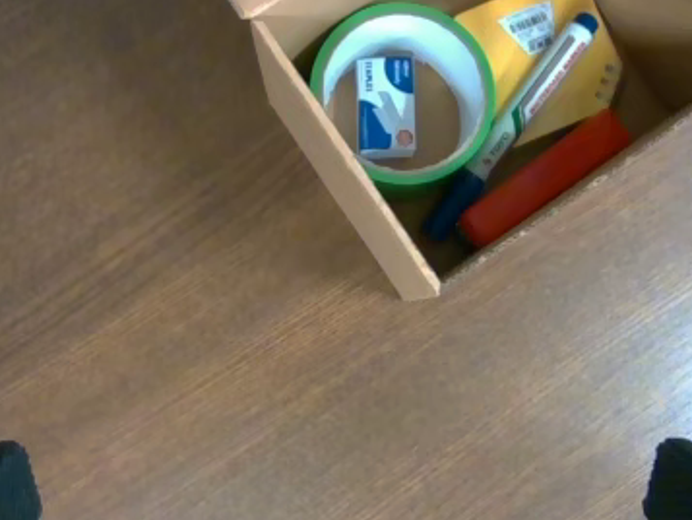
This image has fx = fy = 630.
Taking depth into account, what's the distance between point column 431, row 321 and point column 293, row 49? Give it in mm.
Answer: About 157 millimeters
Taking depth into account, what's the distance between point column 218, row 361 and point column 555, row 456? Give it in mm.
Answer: About 187 millimeters
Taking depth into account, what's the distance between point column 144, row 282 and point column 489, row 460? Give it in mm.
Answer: About 208 millimeters
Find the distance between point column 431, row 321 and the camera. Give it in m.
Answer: About 0.341 meters
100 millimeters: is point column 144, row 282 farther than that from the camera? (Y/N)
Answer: Y
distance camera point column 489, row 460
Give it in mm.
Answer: About 336 millimeters
